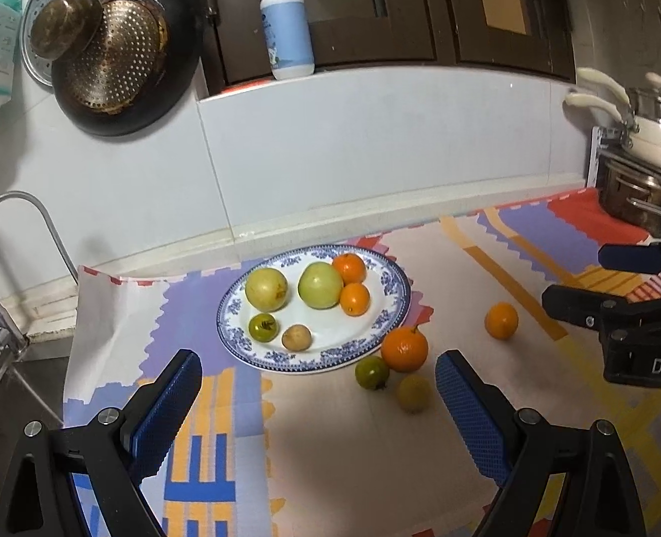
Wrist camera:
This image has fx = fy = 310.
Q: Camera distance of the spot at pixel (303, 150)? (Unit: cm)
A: 38.6 cm.
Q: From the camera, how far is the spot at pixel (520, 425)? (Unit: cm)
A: 6.3 cm.
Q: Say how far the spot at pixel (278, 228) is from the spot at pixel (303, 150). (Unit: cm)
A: 11.7 cm.
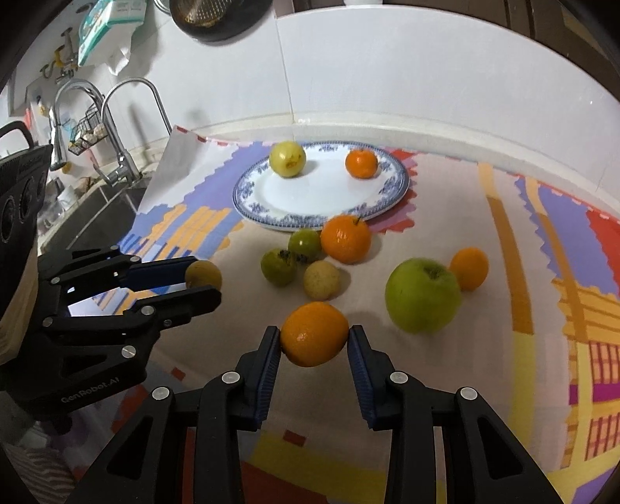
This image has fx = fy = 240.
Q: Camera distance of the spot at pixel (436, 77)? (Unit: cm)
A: 23.7 cm.
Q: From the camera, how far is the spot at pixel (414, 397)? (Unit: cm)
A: 5.9 cm.
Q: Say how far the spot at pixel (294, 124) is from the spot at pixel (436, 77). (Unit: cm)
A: 24.6 cm.
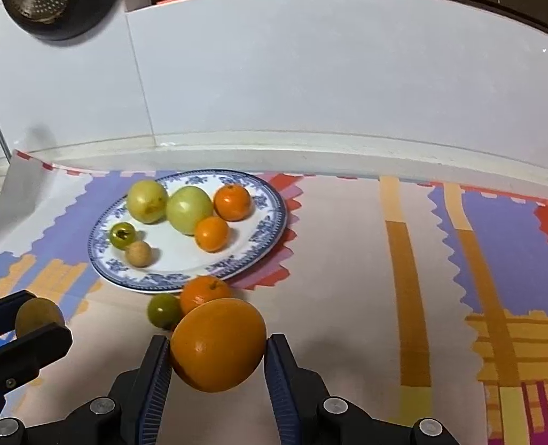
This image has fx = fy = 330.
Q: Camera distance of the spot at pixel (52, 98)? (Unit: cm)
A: 41.5 cm.
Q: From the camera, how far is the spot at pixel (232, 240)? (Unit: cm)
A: 32.9 cm.
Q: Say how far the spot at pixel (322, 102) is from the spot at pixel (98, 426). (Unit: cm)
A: 38.9 cm.
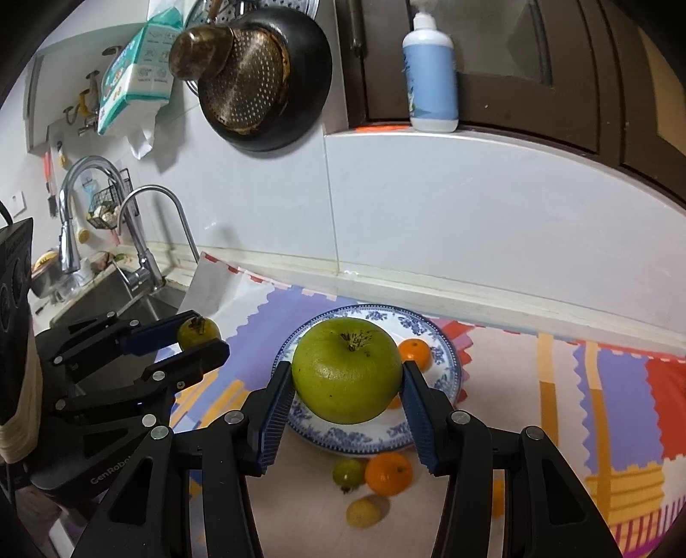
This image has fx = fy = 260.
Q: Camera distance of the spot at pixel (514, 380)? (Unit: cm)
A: 26.0 cm.
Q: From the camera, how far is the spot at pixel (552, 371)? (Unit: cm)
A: 25.5 cm.
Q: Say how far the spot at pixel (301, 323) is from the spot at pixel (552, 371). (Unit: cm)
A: 35.6 cm.
